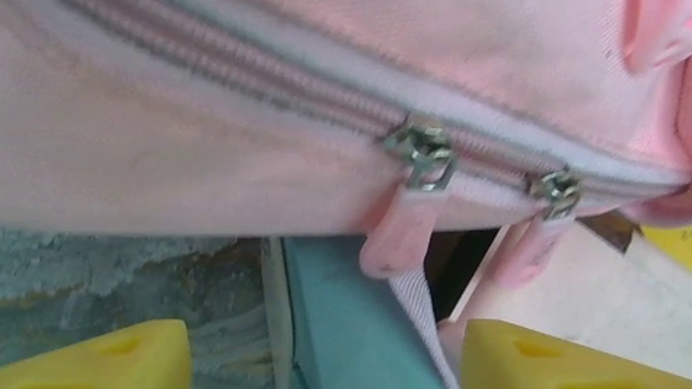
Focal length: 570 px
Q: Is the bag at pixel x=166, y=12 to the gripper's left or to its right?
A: left
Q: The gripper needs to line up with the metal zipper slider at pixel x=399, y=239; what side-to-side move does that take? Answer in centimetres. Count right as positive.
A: 1.5
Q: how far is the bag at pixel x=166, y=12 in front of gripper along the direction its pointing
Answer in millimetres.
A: 9
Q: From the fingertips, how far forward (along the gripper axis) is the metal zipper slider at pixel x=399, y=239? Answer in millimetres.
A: 29
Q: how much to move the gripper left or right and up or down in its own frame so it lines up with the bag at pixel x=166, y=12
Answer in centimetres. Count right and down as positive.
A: -2.2, -5.4
